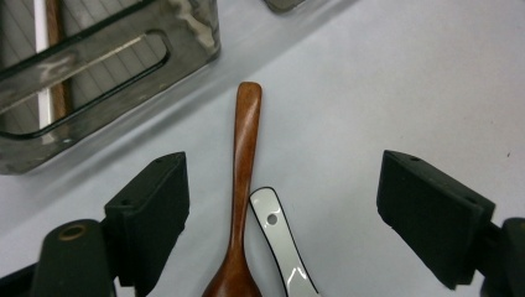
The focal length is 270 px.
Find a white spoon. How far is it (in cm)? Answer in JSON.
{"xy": [281, 238], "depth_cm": 16.7}
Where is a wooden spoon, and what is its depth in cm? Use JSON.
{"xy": [243, 186], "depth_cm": 16.6}
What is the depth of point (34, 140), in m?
0.133
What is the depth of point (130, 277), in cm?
6.7
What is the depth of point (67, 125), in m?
0.141
